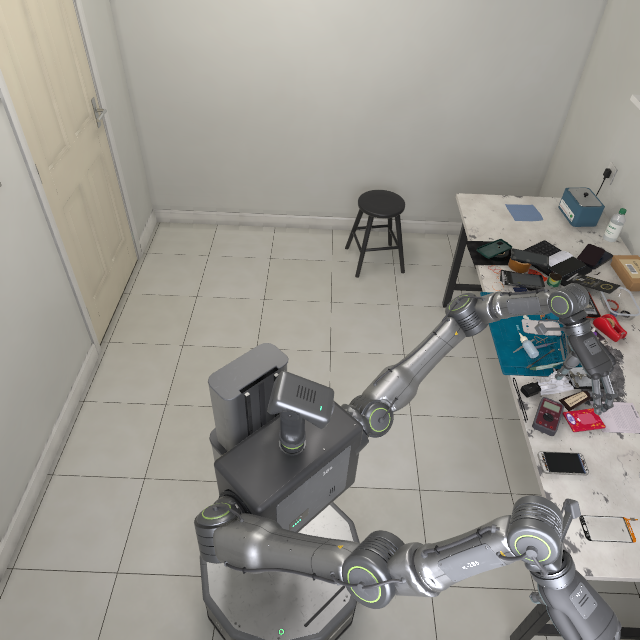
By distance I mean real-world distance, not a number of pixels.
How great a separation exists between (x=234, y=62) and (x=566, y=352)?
2394 mm

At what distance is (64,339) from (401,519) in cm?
174.8

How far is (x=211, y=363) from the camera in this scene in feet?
9.612

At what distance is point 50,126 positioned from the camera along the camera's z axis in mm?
2364

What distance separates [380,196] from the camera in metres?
3.372

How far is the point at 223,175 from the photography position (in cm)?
362.0

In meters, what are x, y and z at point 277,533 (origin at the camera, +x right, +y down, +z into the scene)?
(-0.090, 0.454, 1.156)

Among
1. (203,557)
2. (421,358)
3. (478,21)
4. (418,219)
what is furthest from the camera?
(418,219)

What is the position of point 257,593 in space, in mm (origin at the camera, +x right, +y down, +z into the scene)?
(-213, 930, 1849)

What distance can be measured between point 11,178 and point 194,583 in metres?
1.710

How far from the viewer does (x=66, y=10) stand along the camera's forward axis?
2454 mm

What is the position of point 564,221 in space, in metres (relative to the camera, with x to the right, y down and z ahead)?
(1.206, -0.486, 2.683)

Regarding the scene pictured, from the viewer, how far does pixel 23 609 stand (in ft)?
6.647

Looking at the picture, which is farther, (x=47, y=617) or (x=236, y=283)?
(x=236, y=283)

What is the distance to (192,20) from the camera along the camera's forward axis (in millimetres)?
2974

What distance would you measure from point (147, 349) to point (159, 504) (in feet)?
3.083

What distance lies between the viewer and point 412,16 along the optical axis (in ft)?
9.617

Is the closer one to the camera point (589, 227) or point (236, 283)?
point (589, 227)

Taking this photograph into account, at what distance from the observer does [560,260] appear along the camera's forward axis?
241.2cm

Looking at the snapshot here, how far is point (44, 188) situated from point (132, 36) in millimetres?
1251

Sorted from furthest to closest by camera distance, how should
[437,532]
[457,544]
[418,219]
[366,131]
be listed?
[418,219] → [366,131] → [437,532] → [457,544]

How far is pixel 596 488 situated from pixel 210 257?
2669 mm

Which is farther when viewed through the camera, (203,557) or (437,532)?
(437,532)
